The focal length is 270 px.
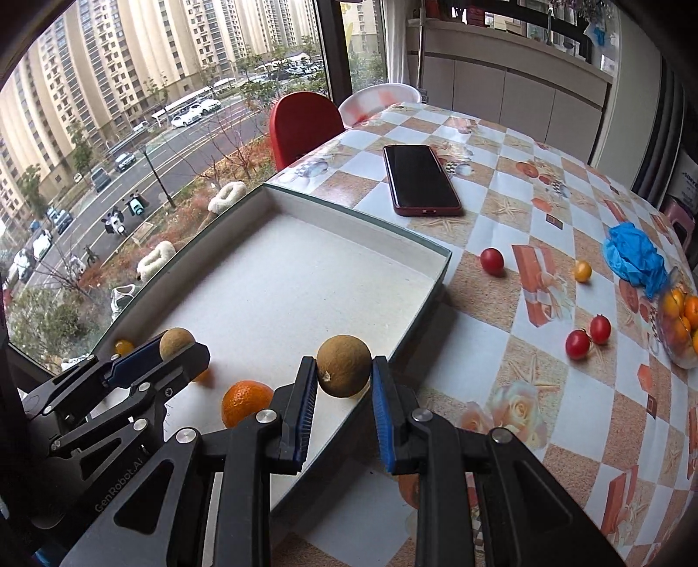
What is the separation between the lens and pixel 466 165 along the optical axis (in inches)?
12.72

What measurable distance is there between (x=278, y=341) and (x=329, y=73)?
135.2cm

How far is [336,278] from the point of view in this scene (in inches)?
8.79

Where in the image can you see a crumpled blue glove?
(633, 257)

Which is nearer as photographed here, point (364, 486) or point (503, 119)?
point (364, 486)

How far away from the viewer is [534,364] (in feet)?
0.53

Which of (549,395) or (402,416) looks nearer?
(402,416)

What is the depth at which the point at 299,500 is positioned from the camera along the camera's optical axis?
0.433 feet

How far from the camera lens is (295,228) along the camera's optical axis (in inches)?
10.44

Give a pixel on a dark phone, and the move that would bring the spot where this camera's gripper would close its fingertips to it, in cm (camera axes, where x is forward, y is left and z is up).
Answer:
(421, 180), offset (16.0, -9.3, 17.7)

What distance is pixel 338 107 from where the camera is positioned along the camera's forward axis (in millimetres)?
1100

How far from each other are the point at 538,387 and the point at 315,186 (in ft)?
1.04

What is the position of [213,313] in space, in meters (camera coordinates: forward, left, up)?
(0.214, 0.112, -0.014)

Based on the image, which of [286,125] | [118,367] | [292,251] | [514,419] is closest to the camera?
[118,367]

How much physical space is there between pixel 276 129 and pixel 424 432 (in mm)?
931

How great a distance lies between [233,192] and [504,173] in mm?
841

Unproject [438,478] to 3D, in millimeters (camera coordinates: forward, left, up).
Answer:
(52, -24, -44)

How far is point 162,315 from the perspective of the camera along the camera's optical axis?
8.53 inches

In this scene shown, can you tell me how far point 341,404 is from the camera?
165 mm
